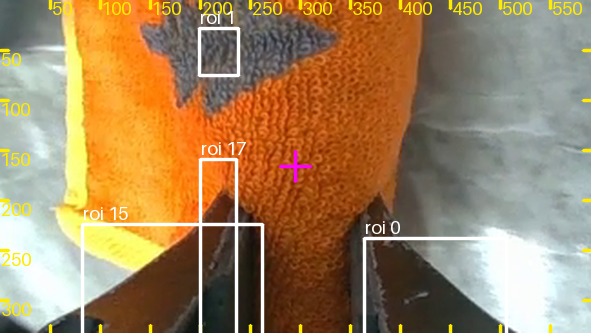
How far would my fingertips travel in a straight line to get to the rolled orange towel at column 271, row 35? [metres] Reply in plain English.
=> 0.044m, roughly.
